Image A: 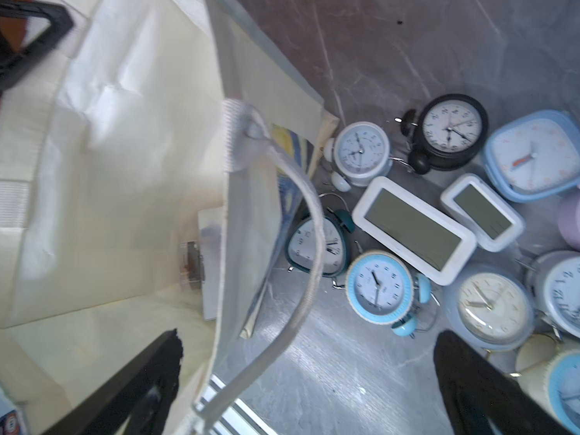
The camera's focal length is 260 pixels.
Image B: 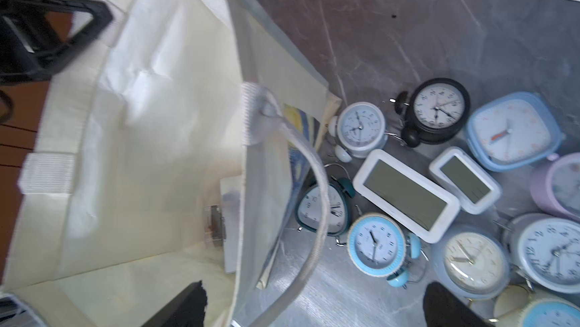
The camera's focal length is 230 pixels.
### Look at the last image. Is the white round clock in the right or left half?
Right.

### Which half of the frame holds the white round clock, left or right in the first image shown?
Right.

